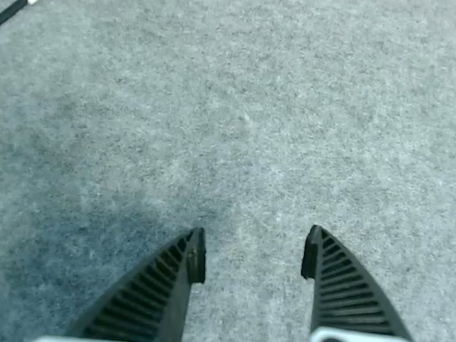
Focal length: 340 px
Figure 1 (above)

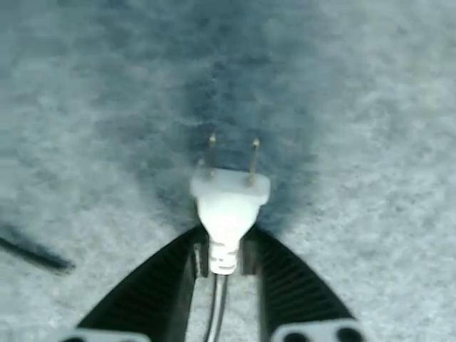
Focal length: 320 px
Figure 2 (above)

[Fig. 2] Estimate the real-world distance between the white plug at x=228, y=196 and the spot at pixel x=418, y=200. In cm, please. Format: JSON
{"answer_cm": 6.4}
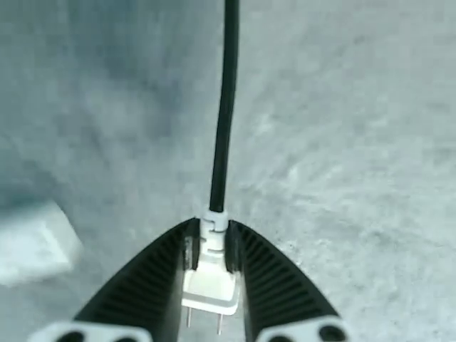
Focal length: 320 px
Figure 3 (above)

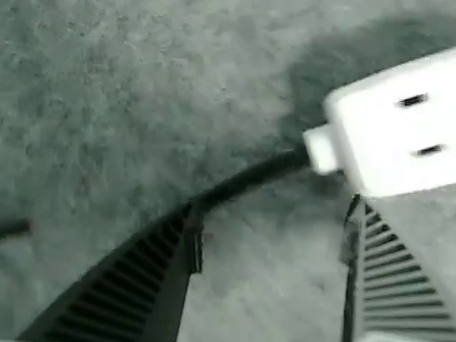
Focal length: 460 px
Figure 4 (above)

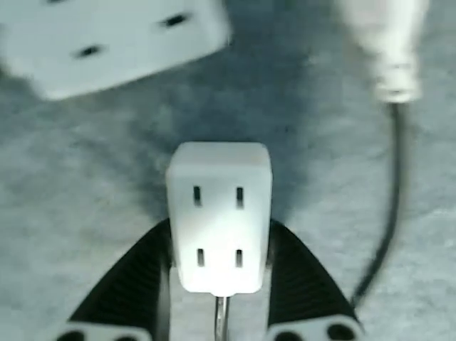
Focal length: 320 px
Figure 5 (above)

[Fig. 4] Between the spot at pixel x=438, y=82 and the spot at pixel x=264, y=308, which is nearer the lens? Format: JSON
{"answer": "spot at pixel x=438, y=82"}
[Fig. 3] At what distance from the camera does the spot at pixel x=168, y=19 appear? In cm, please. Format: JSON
{"answer_cm": 14.8}
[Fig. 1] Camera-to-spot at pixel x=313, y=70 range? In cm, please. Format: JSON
{"answer_cm": 24.2}
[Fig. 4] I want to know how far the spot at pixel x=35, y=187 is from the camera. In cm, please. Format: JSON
{"answer_cm": 19.8}
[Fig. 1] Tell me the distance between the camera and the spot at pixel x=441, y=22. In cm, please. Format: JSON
{"answer_cm": 28.6}
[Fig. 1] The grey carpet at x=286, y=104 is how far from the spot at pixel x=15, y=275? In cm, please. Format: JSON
{"answer_cm": 17.6}
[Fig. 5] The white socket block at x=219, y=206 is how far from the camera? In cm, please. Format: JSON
{"answer_cm": 9.6}
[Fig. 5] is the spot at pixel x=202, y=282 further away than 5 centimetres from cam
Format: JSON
{"answer": true}
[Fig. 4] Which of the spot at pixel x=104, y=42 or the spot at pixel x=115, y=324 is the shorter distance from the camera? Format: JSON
{"answer": "spot at pixel x=115, y=324"}
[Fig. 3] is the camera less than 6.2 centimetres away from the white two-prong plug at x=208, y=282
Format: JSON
{"answer": false}
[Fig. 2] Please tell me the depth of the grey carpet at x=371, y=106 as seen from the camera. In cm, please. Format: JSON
{"answer_cm": 9.4}
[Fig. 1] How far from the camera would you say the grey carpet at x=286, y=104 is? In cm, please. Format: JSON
{"answer_cm": 22.4}
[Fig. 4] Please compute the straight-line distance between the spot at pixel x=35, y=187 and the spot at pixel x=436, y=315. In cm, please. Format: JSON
{"answer_cm": 16.5}
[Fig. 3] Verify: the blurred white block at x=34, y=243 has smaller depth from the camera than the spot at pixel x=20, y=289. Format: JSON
{"answer": true}
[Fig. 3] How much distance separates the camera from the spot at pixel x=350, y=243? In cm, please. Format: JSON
{"answer_cm": 20.1}
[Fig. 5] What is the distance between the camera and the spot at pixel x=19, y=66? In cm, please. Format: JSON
{"answer_cm": 8.4}
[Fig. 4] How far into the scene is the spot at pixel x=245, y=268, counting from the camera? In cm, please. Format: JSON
{"answer_cm": 16.4}
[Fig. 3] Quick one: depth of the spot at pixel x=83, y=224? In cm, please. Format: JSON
{"answer_cm": 19.4}
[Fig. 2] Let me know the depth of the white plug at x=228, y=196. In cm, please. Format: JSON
{"answer_cm": 9.3}
